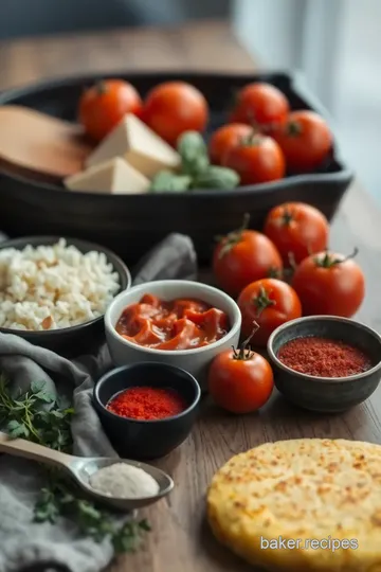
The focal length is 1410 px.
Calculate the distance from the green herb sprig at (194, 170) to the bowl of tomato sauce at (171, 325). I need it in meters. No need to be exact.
0.23 m
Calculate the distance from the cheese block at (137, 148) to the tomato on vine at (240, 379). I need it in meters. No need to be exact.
0.34 m
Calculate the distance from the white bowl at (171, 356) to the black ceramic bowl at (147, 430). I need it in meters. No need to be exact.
0.08 m
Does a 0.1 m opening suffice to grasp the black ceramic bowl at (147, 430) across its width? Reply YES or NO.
YES
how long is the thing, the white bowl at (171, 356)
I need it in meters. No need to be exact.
0.10 m
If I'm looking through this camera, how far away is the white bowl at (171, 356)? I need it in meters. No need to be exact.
1.07 m
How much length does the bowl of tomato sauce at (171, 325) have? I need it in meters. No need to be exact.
0.11 m
